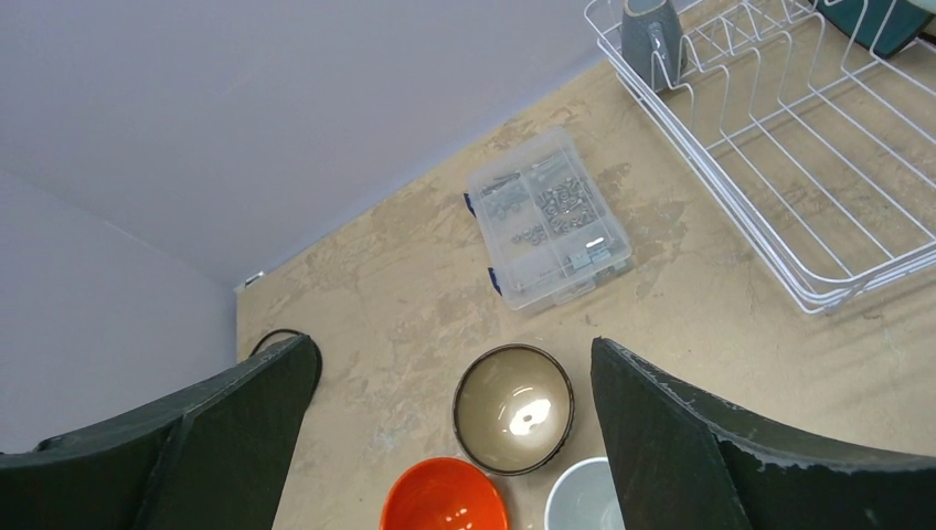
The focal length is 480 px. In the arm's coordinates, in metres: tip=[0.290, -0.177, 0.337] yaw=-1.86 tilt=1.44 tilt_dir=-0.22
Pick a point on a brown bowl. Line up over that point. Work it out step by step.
Brown bowl: pixel (514, 402)
Spot straight below the gripper: (638, 491)
Gap right in the picture ≈ -0.100 m
Gap up in the picture ≈ 0.084 m
Picture right, in the arm's axes = (cos(yaw), sin(yaw)) = (cos(-1.86), sin(-1.86)) = (-0.285, -0.958)
Picture up, in the arm's axes = (-sin(yaw), cos(yaw)) = (0.958, -0.285)
Move = gap right × picture right + gap up × picture up = -0.100 × (-0.285, -0.958) + 0.084 × (0.958, -0.285) = (0.109, 0.072) m
New position = tip + move = (0.290, -0.177) + (0.109, 0.072) = (0.399, -0.105) m
Length of the move = √(0.109² + 0.072²) = 0.131 m
Already lined up (within 0.02 m)? 0.131 ≥ 0.02, so no
